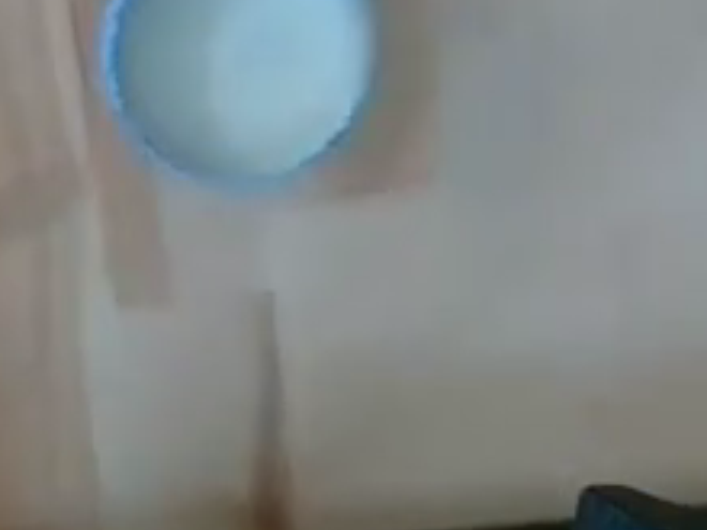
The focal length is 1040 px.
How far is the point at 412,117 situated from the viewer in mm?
287

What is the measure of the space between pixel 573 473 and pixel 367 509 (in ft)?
0.199

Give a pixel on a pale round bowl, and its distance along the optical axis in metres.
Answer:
[239, 46], 0.244 metres

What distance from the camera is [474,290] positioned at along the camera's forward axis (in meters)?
0.304

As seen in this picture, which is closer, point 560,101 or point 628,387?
point 560,101

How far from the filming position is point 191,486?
30.7cm

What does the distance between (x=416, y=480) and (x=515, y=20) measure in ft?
0.430

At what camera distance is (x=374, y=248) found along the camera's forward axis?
0.969 feet

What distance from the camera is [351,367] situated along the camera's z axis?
1.000ft

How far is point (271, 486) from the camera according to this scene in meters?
0.312

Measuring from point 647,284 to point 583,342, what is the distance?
0.023 meters

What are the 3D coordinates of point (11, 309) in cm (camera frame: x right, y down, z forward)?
(-9.6, 1.2, 28.2)

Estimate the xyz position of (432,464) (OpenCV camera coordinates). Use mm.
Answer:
(22, 59, 318)

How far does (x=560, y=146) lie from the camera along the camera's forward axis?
29.6cm

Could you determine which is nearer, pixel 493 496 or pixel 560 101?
pixel 560 101

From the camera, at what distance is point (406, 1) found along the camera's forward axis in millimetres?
278

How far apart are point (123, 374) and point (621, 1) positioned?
0.526 feet
